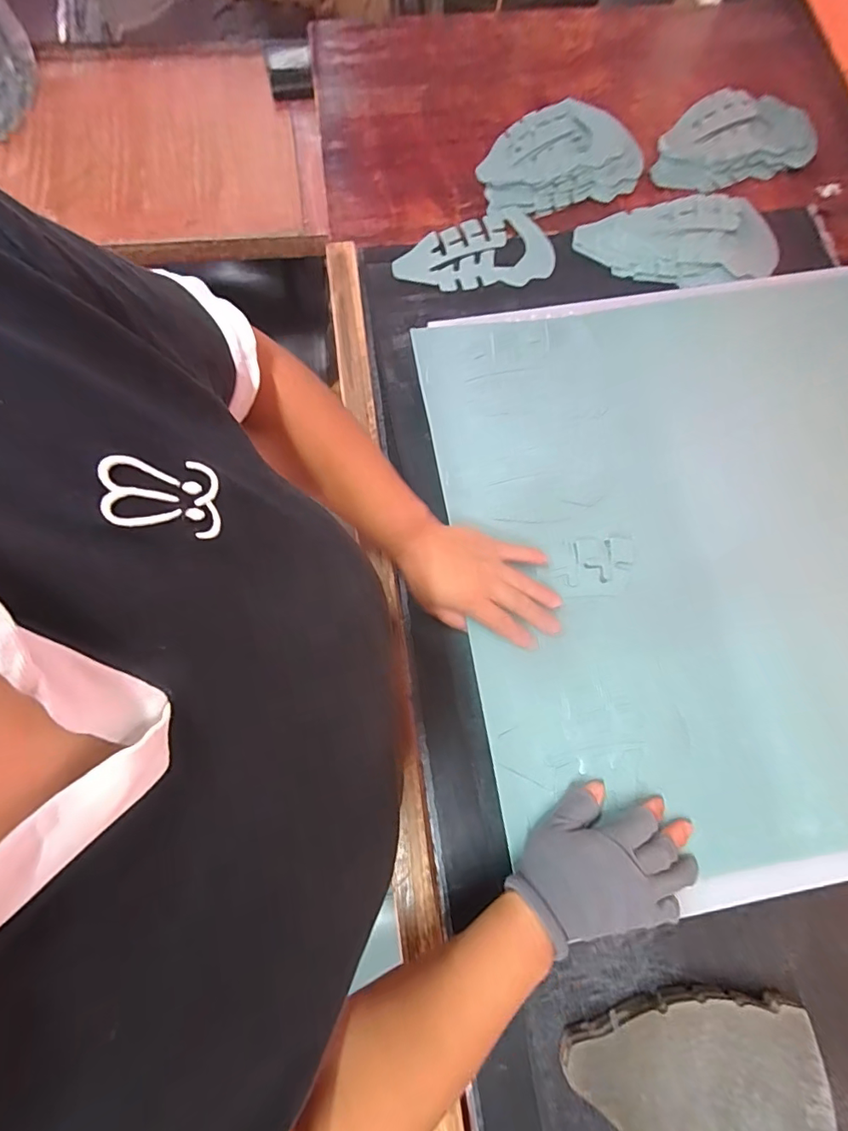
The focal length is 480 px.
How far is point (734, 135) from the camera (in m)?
0.612
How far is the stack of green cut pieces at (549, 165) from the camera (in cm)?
61.3
